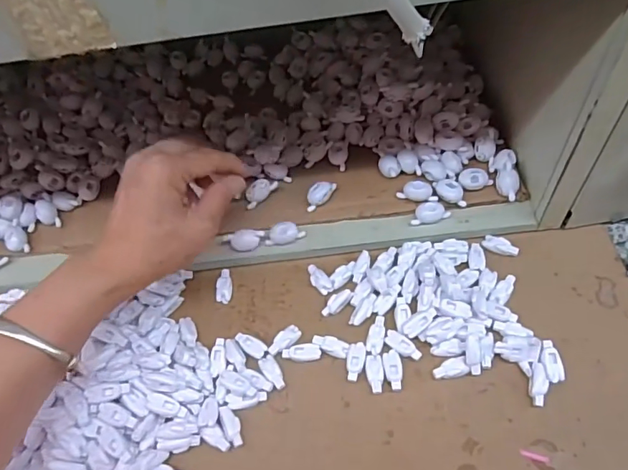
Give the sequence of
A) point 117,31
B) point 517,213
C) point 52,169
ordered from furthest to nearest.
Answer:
1. point 52,169
2. point 517,213
3. point 117,31

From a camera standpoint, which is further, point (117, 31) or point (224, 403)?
point (224, 403)

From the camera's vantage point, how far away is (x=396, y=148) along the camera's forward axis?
1.435 feet

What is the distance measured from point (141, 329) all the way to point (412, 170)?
0.264 metres

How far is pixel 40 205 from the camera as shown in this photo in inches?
17.40

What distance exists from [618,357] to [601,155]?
14.4cm

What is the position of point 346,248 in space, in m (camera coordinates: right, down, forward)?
(0.028, 0.011, 0.412)

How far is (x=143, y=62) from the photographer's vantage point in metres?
0.552

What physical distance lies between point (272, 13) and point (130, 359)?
0.257 meters

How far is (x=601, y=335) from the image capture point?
1.149 feet

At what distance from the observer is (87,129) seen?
0.488 metres

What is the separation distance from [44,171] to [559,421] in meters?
0.478

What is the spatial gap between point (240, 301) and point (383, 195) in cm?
15.6

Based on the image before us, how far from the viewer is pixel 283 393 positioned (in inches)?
13.87

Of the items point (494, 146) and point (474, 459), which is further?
point (494, 146)

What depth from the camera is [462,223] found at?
16.06 inches

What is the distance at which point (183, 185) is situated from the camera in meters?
0.325

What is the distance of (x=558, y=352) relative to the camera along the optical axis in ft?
1.112

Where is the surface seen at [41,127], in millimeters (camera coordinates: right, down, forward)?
(-273, -108, 480)

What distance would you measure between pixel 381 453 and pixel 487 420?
0.076 meters

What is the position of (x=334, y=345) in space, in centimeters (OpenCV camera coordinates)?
(1.5, 8.4, 36.1)

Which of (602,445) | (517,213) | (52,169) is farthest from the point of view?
(52,169)

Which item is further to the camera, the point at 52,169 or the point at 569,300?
the point at 52,169
